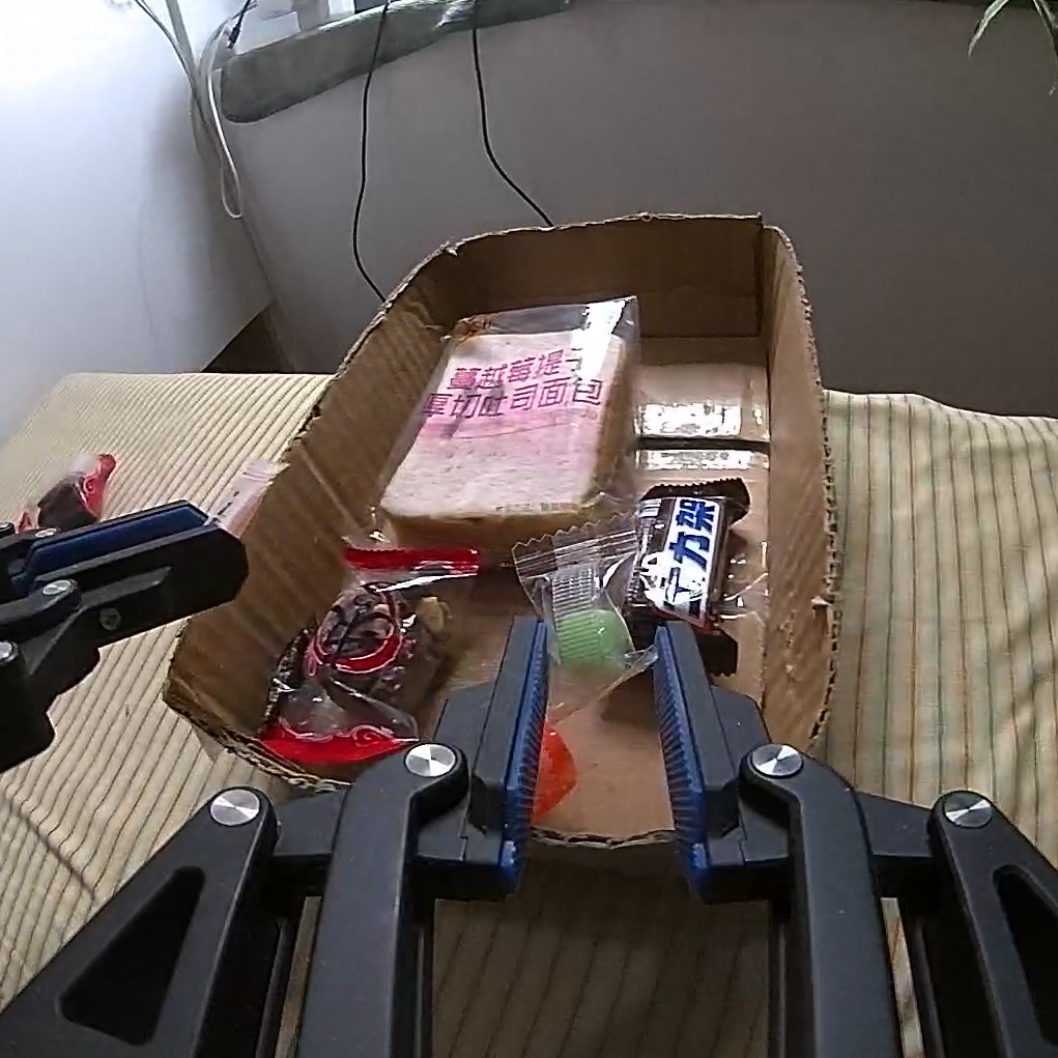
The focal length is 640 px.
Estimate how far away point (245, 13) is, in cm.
50.1
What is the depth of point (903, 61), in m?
0.382
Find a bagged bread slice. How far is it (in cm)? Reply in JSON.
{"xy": [517, 447], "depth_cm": 22.9}
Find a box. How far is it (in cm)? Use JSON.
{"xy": [719, 283], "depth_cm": 29.7}
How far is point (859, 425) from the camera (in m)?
0.261
